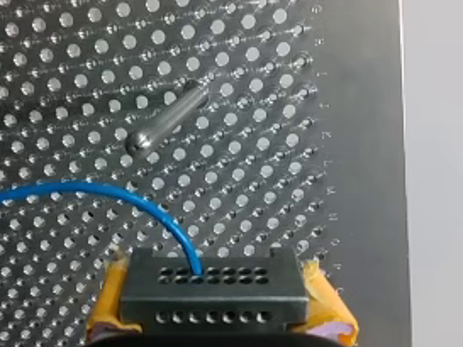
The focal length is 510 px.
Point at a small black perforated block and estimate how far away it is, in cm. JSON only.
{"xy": [245, 298], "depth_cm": 10.9}
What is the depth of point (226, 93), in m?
0.344
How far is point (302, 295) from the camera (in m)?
0.110
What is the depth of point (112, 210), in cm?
39.1
